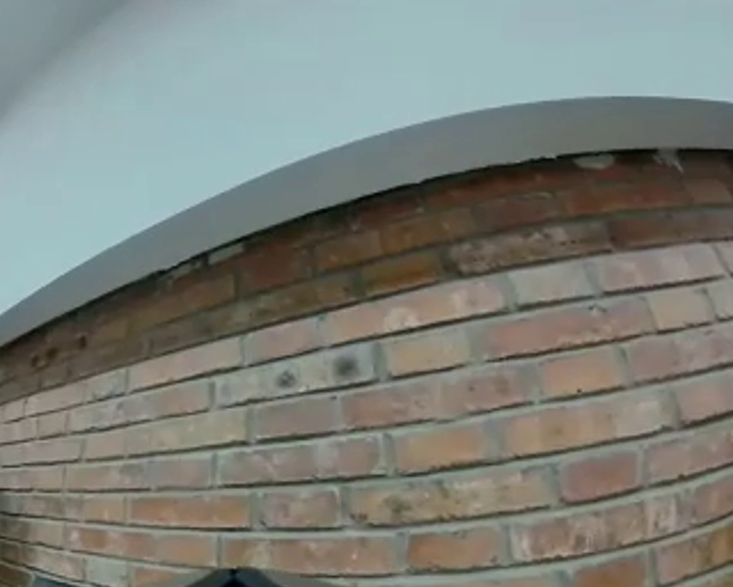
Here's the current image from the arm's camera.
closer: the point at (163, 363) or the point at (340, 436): point at (340, 436)
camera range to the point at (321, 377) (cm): 44.7
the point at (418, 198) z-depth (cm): 55.1
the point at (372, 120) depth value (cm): 44.0
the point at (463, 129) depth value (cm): 44.6
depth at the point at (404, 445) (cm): 39.4
